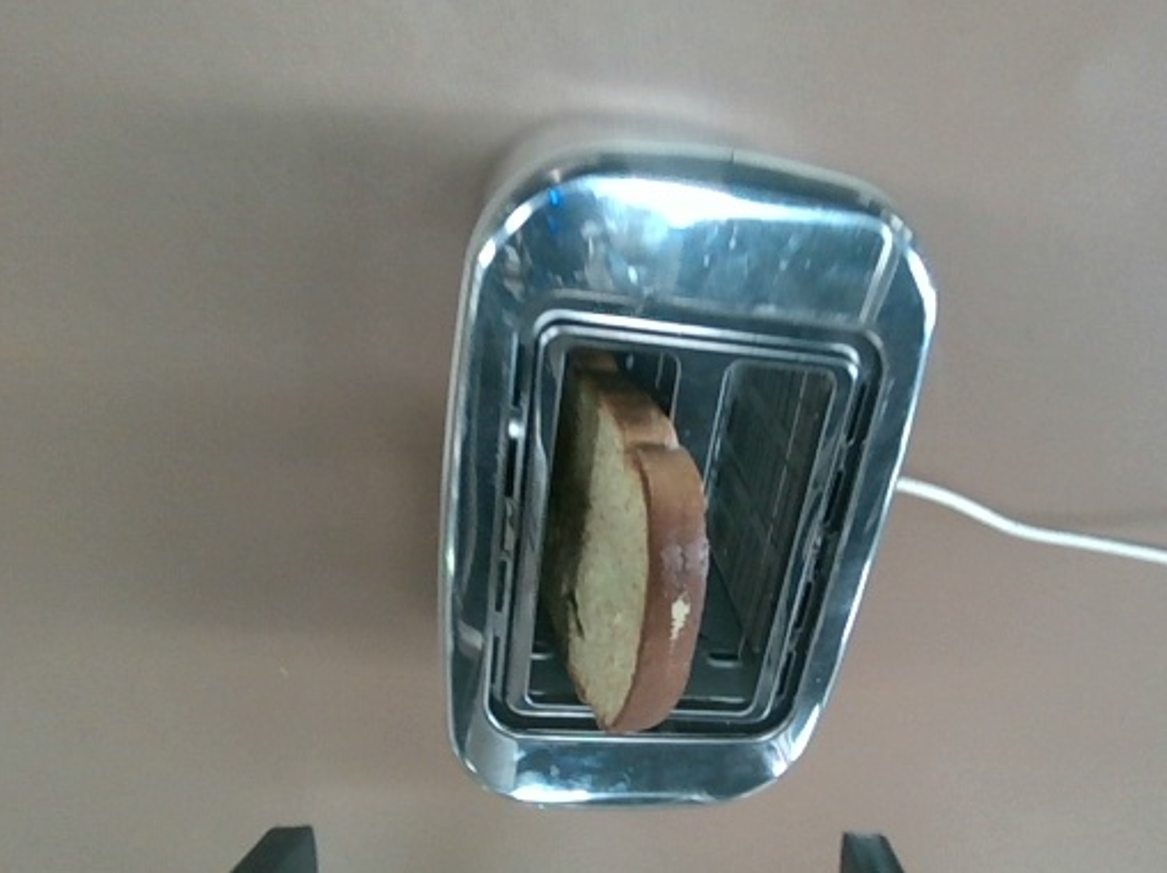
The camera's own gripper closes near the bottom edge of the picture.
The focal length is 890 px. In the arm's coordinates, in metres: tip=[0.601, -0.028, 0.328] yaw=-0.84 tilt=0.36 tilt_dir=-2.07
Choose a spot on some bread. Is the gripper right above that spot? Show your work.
Bread: at (624, 573)
Where the gripper would land: (554, 503)
Offset right in the image ≈ 0.020 m
Offset up in the image ≈ -0.006 m
Image right, in the arm's axes = (cos(yaw), sin(yaw)) = (cos(-0.84), sin(-0.84)) = (0.667, -0.745)
Image up, in the arm's axes = (-sin(yaw), cos(yaw)) = (0.745, 0.667)
Move = offset right × image right + offset up × image up = 0.020 × (0.667, -0.745) + (-0.006) × (0.745, 0.667) = (0.009, -0.019) m
Goal = tip + move = (0.601, -0.028) + (0.009, -0.019) = (0.610, -0.047) m
Length of the move = √(0.009² + (-0.019)²) = 0.021 m
Lined up (within 0.02 m)? 0.021 ≥ 0.02, so no
